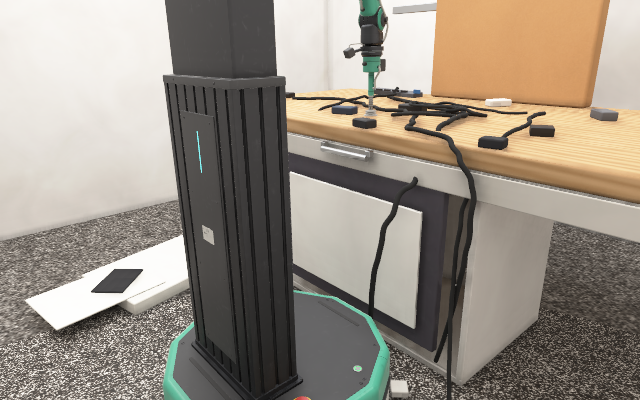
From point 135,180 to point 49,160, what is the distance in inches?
19.09

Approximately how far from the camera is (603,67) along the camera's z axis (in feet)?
7.086

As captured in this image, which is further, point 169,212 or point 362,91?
point 169,212

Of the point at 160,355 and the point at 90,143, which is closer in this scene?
the point at 160,355

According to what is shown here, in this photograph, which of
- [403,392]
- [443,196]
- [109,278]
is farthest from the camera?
[109,278]

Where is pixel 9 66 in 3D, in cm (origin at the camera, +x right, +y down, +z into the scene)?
(-156.4, -67.2, 223.4)

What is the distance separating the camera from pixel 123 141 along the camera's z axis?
8.802 ft

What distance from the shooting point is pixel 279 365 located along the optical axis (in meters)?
0.943

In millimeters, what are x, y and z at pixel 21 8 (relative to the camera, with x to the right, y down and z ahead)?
(-1488, -955, 2211)

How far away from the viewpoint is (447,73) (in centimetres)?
208.0

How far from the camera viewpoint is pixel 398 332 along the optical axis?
4.673 feet

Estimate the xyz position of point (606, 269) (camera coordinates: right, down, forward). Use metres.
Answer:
(1.279, 0.310, 1.980)

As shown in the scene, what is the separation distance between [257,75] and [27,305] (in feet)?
5.246

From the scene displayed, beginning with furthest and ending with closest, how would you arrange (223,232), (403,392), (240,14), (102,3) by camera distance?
(102,3) > (403,392) > (223,232) > (240,14)

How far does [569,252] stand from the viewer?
7.044ft

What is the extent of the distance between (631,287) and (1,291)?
2637mm

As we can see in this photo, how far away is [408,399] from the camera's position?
49.95 inches

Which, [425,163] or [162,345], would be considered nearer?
[425,163]

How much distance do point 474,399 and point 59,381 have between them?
1.243 meters

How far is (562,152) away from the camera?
1.016 m

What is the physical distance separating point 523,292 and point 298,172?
872 millimetres

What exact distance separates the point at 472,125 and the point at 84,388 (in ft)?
4.675

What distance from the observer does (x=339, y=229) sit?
1508 mm
